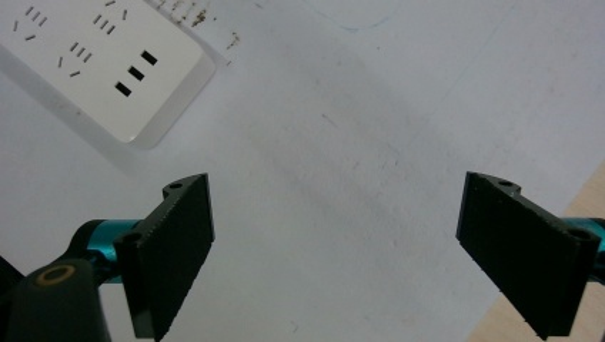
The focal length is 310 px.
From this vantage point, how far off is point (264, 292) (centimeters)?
23.1 centimeters.
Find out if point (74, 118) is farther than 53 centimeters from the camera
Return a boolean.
False
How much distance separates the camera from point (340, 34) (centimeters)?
24.3 centimeters.
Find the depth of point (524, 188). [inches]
9.1 inches.
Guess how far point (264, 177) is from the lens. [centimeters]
23.7 centimeters.
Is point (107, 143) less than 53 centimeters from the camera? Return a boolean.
True
